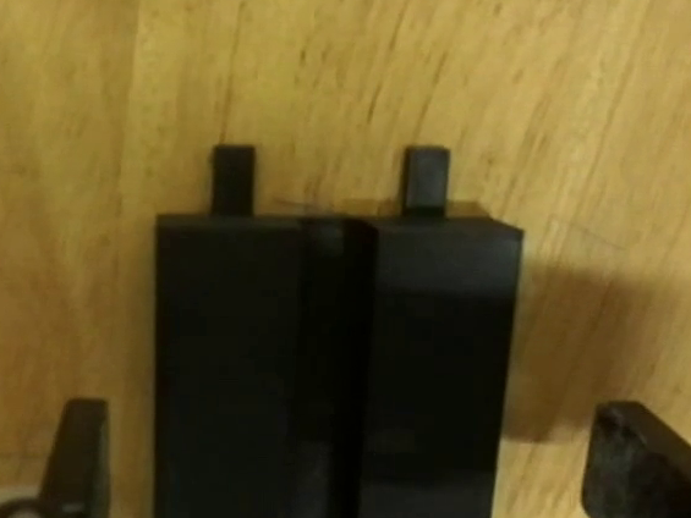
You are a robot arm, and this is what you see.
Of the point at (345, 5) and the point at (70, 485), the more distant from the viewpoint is the point at (345, 5).
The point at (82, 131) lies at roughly 15.9 centimetres from the camera.
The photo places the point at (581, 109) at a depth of 17.6 centimetres.
